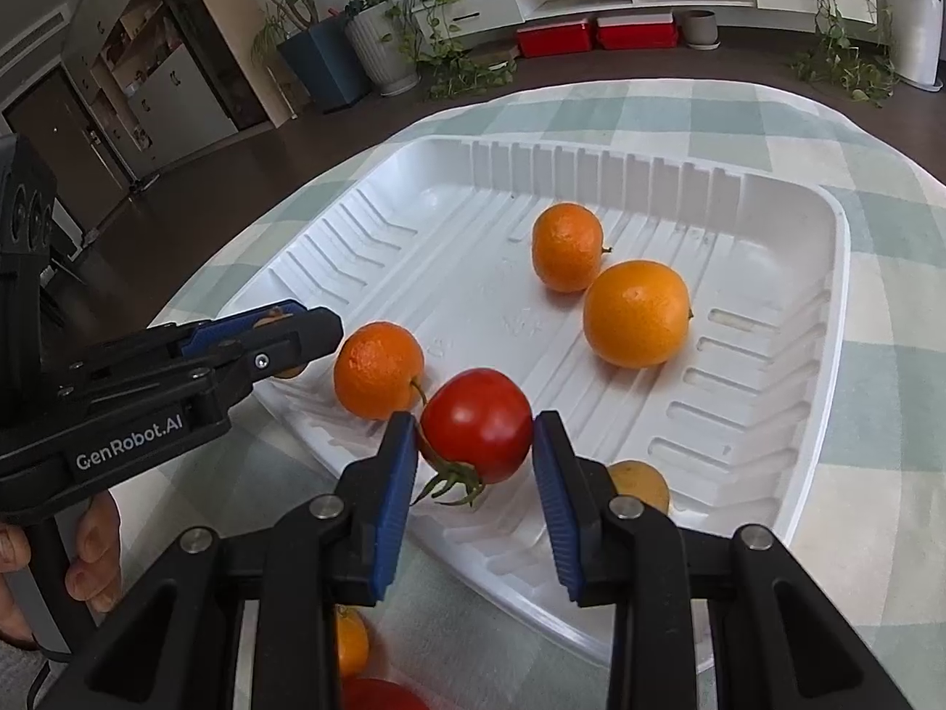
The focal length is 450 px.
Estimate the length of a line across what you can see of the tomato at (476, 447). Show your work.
Physical size ~ 3.4 cm
Edges: (476, 369), (476, 496)
Size in pixels = 496 - 369 = 127 px
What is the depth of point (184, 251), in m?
1.89
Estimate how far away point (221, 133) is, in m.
3.01
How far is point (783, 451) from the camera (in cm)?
9.9
